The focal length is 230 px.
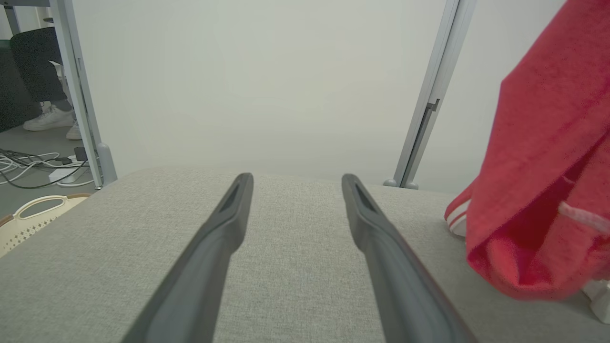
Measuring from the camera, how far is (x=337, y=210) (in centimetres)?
34.7

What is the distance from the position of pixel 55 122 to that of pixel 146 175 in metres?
1.871

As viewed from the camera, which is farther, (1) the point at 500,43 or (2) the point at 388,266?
(1) the point at 500,43

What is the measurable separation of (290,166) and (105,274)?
0.567 meters

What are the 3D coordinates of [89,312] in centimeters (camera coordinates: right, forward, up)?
(-18.1, 18.5, -12.4)

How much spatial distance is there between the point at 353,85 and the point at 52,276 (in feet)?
2.149

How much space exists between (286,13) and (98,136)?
738 mm

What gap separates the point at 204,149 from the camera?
75.5cm

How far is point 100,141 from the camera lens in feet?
2.543

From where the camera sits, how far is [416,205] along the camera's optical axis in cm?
38.5

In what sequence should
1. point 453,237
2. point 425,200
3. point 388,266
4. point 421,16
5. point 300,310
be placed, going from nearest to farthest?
point 388,266
point 300,310
point 453,237
point 425,200
point 421,16

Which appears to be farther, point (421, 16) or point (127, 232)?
point (421, 16)

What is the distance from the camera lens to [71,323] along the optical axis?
6.93 inches

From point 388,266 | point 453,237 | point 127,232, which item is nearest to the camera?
point 388,266

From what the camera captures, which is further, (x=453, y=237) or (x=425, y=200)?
(x=425, y=200)

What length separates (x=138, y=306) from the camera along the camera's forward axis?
0.196 m

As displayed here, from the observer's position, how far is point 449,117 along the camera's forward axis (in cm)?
65.0

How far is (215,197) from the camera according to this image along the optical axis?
0.355m

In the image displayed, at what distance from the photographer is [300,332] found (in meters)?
0.191

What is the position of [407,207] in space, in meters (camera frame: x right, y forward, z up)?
(0.167, 0.376, -0.067)

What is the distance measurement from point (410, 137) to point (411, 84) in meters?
0.155

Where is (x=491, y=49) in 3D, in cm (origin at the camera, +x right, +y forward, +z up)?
(47.4, 56.7, 29.6)

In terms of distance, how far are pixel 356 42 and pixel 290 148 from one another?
34.5 cm
